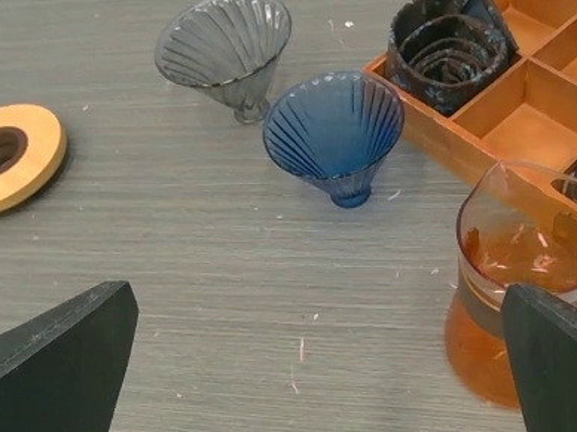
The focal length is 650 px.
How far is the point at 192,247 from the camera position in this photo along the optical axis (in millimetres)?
493

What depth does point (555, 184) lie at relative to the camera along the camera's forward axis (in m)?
0.310

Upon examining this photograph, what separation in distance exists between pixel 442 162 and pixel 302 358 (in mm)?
182

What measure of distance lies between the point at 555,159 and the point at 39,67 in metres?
0.509

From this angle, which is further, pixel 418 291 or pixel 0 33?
pixel 0 33

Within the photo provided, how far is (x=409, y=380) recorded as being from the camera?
0.394 meters

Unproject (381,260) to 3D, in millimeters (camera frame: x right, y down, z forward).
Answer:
(66, 31, 449)

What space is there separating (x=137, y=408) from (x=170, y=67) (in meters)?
0.253

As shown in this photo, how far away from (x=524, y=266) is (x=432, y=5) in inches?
10.22

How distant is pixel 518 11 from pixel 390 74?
0.546 ft

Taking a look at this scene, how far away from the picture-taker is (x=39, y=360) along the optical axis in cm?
10.3

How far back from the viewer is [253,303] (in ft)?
1.484

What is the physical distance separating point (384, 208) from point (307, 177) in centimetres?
7.9

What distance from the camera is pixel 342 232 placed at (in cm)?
47.0

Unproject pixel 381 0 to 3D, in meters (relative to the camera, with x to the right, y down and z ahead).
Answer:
(0.091, -0.208, 0.616)

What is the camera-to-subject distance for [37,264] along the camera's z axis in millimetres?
517

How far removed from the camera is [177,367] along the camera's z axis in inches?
17.20

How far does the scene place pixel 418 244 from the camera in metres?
0.450

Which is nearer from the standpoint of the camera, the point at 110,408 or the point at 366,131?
the point at 110,408

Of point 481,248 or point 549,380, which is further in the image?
point 481,248

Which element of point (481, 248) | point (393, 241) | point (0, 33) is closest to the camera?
point (481, 248)

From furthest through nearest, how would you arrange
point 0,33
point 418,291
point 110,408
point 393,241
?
point 0,33, point 393,241, point 418,291, point 110,408

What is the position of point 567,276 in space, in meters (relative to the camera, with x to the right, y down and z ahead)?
(0.133, 0.029, 0.298)
